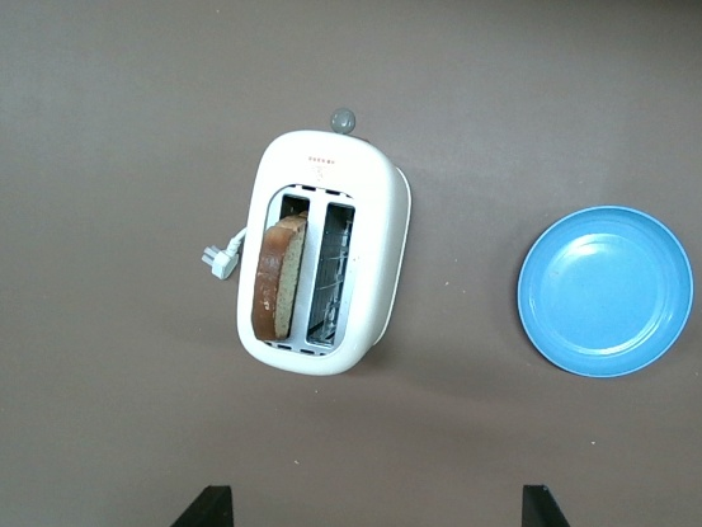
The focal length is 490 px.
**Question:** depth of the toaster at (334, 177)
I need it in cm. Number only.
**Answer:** 43

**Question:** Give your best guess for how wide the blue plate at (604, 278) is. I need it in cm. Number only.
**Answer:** 20

